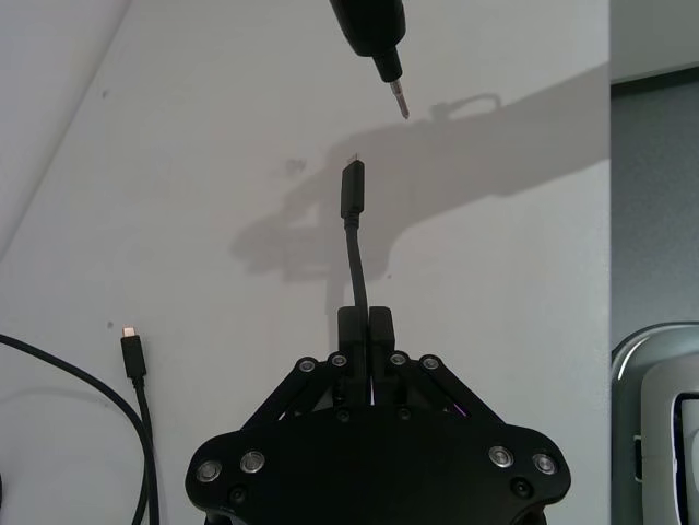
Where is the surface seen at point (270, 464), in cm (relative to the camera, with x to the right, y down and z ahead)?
(-2.0, 5.0, 10.3)

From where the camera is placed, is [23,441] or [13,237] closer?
[23,441]

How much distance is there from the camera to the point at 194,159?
39.7 centimetres

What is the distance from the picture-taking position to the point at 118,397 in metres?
0.303

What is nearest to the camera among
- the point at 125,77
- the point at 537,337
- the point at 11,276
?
the point at 537,337

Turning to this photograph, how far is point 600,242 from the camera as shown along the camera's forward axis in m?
0.270

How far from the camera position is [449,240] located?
0.976 ft

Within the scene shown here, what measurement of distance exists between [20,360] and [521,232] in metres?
0.400

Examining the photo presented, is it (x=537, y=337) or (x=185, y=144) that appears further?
(x=185, y=144)

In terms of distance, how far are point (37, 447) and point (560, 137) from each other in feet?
1.446

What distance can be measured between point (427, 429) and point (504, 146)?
0.261 m

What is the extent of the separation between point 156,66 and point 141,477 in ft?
1.366

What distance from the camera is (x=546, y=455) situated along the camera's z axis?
0.353 feet

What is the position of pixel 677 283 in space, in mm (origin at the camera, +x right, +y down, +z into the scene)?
(620, 53, 810)

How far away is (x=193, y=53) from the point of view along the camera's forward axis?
1.550ft

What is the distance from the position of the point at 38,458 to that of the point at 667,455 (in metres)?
0.582

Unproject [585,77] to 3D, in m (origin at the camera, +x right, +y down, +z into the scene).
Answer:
(0.180, -0.137, 0.328)

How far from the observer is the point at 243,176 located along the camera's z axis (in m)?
0.374

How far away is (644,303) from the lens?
0.808 m

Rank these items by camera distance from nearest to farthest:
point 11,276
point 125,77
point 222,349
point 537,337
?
point 537,337, point 222,349, point 11,276, point 125,77

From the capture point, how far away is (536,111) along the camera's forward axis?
0.326 m

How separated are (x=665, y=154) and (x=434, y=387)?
3.467 ft

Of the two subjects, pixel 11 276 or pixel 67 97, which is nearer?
pixel 11 276
